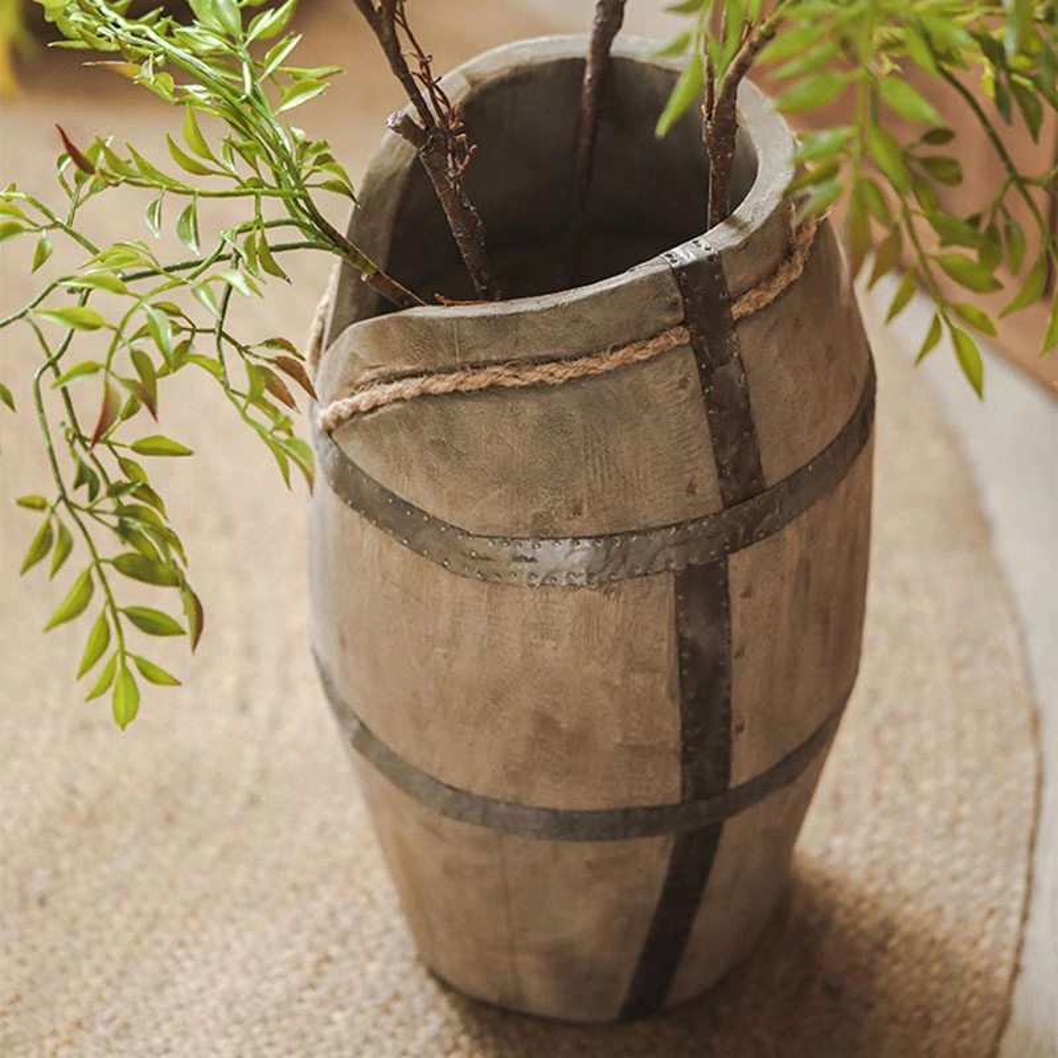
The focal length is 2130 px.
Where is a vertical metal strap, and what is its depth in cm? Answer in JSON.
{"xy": [700, 626], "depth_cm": 94.0}
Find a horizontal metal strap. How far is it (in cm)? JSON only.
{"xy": [610, 546], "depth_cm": 91.4}
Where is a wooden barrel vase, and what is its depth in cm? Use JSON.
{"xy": [595, 546], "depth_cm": 91.5}
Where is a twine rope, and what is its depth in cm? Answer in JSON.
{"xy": [548, 368], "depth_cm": 88.7}
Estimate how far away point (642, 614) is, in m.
0.932
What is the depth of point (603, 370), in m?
0.886
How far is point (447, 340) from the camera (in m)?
0.892
